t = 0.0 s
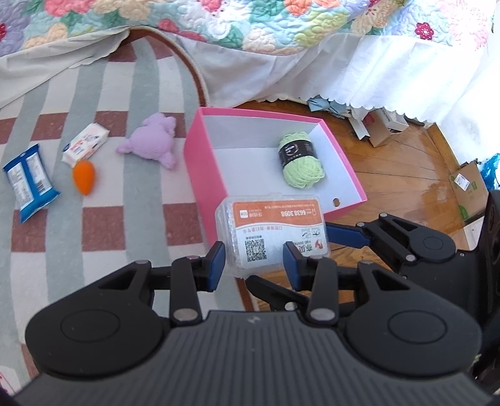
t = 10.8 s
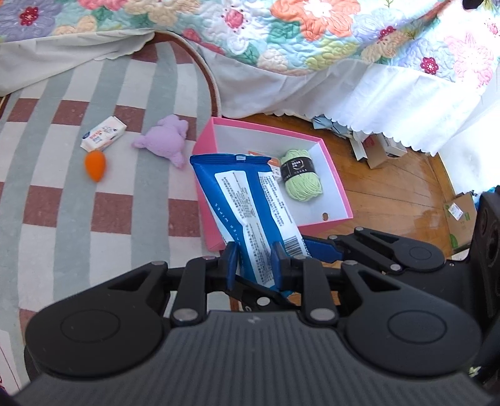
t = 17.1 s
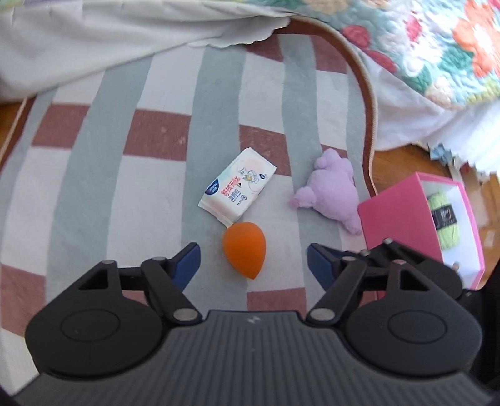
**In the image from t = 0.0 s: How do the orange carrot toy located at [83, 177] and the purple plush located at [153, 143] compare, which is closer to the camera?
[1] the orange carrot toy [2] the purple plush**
1

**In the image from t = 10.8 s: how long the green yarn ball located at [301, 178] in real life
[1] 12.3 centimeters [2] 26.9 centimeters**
1

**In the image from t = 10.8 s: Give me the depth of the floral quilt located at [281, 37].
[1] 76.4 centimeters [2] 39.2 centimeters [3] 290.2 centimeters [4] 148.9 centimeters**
2

